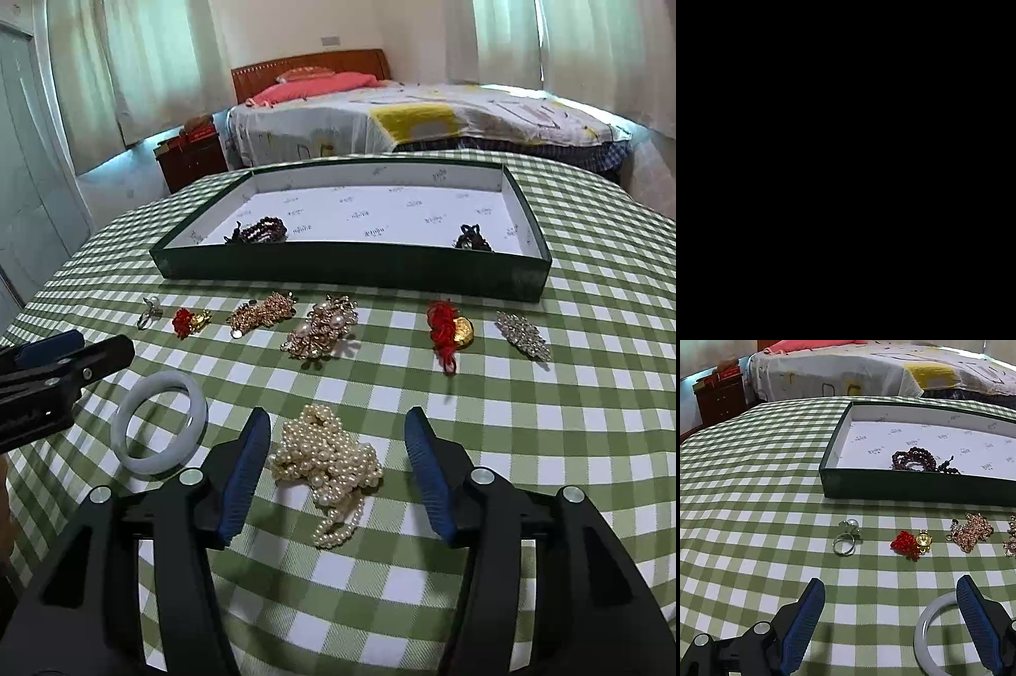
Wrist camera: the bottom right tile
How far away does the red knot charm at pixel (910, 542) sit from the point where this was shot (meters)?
0.170 meters.
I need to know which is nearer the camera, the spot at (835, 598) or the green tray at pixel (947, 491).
The spot at (835, 598).
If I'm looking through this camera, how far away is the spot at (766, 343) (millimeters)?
1778 millimeters.
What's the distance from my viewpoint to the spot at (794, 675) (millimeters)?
113 millimeters.
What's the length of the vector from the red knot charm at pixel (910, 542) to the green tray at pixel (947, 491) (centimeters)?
7.1 centimeters.
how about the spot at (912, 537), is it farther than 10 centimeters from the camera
Yes.
